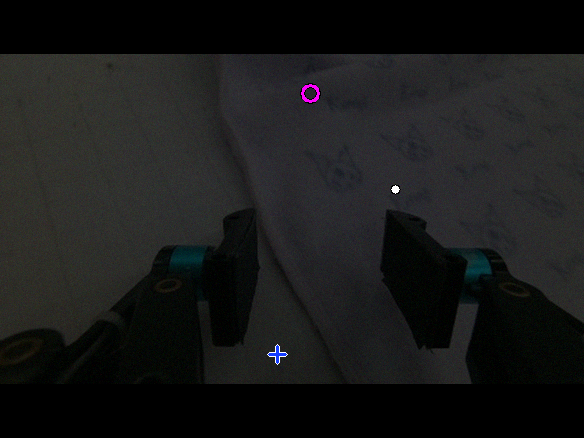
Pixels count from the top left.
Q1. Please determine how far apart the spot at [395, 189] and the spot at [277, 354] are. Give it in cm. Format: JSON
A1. {"estimate_cm": 8.7}

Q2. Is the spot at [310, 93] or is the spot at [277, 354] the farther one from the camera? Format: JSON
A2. {"estimate": "spot at [310, 93]"}

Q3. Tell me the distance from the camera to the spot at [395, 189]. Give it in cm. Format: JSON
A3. {"estimate_cm": 13.6}

